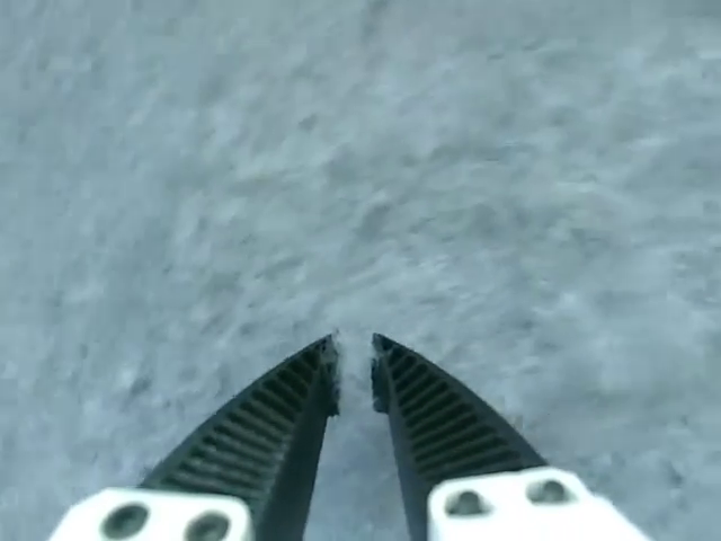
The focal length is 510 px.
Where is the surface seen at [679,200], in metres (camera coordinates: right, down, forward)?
(0.073, -0.016, 0.117)

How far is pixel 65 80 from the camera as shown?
0.16 meters

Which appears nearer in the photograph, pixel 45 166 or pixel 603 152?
pixel 603 152

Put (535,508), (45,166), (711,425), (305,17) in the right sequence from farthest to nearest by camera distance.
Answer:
(45,166)
(305,17)
(711,425)
(535,508)

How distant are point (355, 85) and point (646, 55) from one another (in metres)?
0.07

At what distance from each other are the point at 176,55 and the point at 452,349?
11.7 cm

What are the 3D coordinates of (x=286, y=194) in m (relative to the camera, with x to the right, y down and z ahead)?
(-0.021, -0.021, 0.142)

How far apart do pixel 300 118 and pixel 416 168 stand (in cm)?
3.6

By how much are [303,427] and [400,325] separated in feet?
0.14

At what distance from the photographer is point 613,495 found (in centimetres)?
11.9

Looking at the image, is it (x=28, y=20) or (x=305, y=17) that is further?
(x=28, y=20)

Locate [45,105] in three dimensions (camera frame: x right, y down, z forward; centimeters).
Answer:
(-10.2, -5.3, 16.4)

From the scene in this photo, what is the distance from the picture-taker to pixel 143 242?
154mm

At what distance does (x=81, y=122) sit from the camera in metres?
0.16

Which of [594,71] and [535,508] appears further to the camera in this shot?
[594,71]

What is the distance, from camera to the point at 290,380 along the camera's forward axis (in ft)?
0.36

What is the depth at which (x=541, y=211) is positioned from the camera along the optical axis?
124 millimetres

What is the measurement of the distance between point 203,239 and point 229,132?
3.2cm

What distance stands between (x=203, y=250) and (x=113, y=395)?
0.05m

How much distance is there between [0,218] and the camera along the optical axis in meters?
0.17

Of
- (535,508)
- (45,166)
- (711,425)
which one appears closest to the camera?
(535,508)

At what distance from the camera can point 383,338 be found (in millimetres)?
128

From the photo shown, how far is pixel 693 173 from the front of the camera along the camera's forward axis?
116 mm
